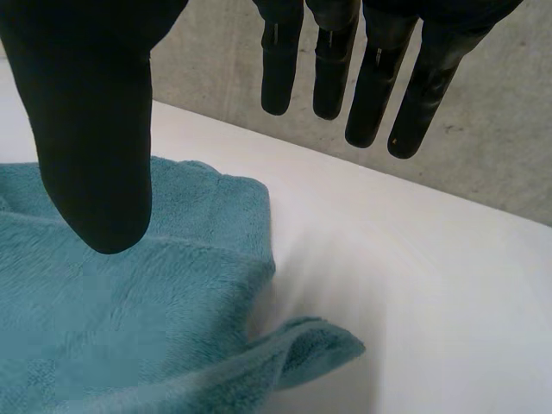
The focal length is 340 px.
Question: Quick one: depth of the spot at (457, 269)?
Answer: The depth is 44.2 cm.

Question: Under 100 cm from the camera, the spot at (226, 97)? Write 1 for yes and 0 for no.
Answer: 1

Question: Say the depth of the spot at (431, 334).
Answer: It's 35.6 cm away.

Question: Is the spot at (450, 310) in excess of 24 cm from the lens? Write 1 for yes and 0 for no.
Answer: 1

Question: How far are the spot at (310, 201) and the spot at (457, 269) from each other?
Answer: I get 21.3 cm.

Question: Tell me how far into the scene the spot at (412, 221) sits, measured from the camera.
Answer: 51.5 cm.

